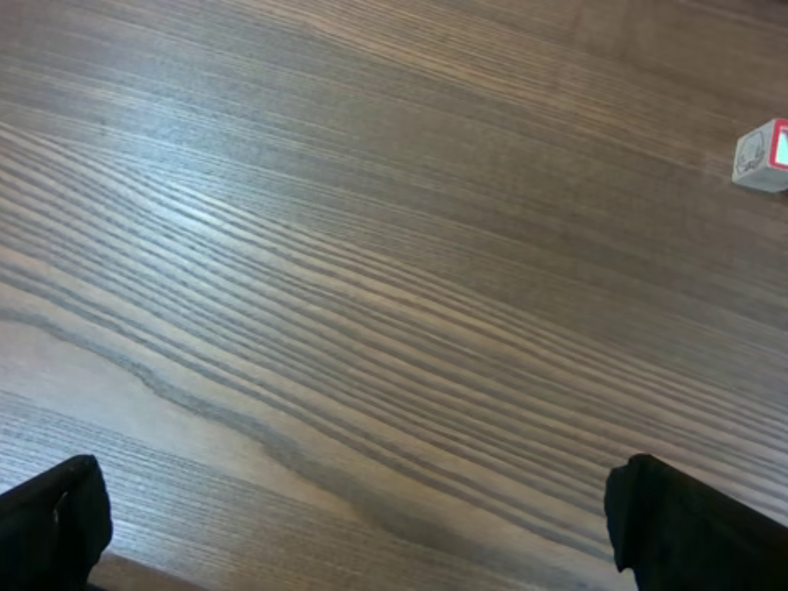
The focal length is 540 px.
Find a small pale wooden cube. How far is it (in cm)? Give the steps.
Position in the image: (778, 163)
Edge pixels: (775, 190), (782, 118)
Span in the image = √((782 - 775)² + (190 - 118)²) = 72 px
Actual span ≈ 4.1 cm
Depth = focal length · actual span / span in the image = 540 · 4.1 / 72 = 30.8 cm
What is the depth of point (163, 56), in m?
0.339
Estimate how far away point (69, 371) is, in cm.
31.8
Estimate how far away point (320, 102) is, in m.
0.335
